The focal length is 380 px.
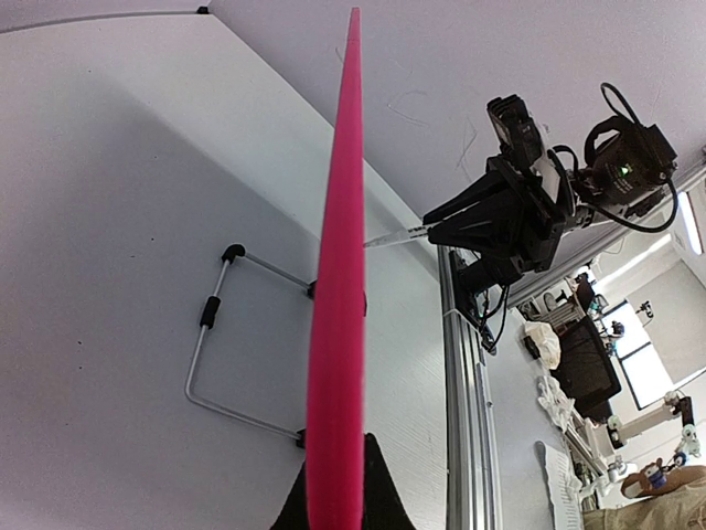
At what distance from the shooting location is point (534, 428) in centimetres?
66.0

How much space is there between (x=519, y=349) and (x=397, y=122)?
2.022ft

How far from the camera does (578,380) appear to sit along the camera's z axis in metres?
1.599

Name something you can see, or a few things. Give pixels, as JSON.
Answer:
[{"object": "wire stand", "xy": [211, 310]}]

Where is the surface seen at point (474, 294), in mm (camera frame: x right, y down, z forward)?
(265, 71, 719)

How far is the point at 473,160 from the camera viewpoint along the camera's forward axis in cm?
75.9

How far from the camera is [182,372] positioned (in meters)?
0.239

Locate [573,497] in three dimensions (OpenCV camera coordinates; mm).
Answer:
(513, 530, 609)

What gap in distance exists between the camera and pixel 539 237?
27.7 centimetres

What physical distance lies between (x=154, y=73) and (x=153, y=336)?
0.347 meters

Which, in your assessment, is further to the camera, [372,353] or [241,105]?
[241,105]

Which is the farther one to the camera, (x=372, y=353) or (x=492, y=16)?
(x=492, y=16)

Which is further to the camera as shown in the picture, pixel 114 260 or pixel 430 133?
pixel 430 133

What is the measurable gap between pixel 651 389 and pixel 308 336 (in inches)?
236.40

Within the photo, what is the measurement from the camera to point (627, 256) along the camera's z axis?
3848 millimetres

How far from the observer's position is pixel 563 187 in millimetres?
266

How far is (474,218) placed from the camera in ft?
0.962

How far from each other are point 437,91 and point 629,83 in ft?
1.427
